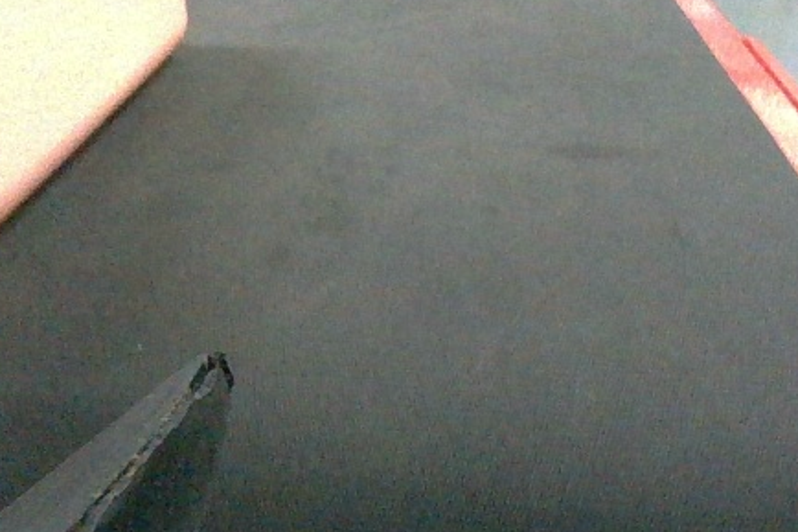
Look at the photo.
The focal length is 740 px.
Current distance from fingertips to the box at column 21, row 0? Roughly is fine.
11 in

